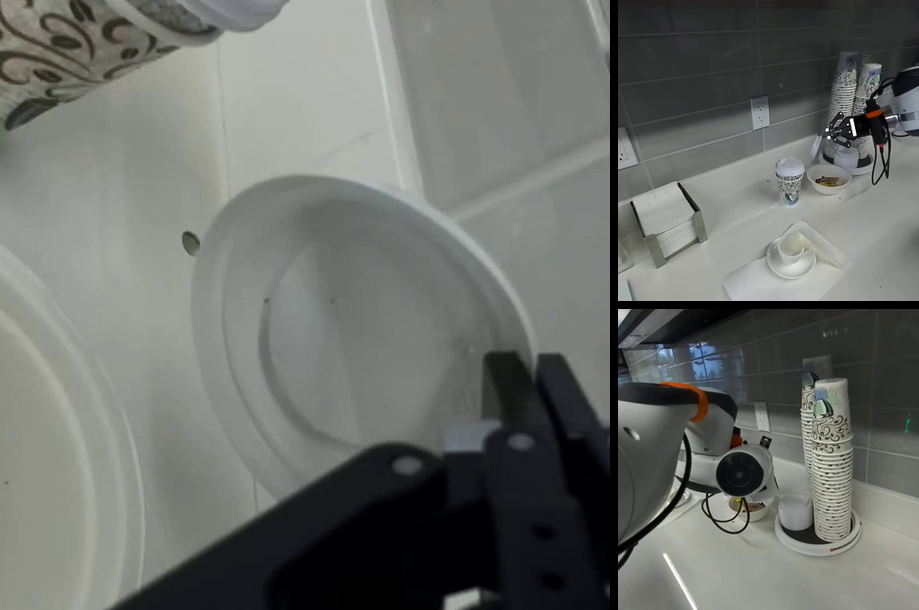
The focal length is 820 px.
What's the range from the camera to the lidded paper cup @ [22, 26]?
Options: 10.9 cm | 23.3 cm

23.3 cm

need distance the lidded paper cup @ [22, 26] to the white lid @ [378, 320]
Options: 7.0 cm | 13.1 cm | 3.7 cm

13.1 cm

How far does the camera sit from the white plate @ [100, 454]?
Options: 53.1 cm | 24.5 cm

24.5 cm

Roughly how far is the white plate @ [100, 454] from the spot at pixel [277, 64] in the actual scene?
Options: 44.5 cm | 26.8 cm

26.8 cm

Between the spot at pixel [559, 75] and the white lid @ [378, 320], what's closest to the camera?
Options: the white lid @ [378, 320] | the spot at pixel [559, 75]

the white lid @ [378, 320]

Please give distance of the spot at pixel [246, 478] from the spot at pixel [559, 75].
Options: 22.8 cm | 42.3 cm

22.8 cm

